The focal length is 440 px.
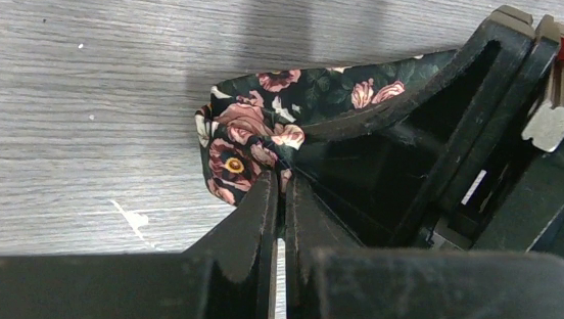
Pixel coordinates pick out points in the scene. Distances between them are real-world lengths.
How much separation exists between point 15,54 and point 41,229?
0.076 m

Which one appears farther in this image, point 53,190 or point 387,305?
point 53,190

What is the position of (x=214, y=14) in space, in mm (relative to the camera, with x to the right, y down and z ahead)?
(-31, -65, 195)

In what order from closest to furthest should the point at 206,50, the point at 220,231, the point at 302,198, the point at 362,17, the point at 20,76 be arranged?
the point at 220,231, the point at 302,198, the point at 20,76, the point at 206,50, the point at 362,17

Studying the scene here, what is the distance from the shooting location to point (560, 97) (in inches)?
3.42

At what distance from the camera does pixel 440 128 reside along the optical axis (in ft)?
0.396

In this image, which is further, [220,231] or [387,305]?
[220,231]

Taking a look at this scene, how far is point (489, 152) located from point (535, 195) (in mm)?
17

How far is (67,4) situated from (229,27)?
0.067 m

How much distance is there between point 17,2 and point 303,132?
0.399 feet

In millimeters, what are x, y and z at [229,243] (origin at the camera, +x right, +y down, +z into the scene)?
(-10, 16, 88)

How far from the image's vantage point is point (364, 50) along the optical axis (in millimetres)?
230

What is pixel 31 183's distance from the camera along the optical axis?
0.189 meters

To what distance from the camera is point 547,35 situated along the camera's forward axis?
9.9cm

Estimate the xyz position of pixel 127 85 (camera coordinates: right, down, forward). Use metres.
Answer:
(-0.067, -0.032, 0.191)

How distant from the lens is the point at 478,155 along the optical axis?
10.9 cm

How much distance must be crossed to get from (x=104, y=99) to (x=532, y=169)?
16.4cm

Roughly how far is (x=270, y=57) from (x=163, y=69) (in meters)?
0.051

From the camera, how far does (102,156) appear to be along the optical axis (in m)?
0.197

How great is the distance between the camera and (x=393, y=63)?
0.231m

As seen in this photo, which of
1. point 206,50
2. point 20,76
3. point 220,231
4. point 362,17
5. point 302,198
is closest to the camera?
point 220,231

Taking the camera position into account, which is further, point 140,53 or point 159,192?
point 159,192

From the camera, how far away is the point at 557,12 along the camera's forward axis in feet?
0.900
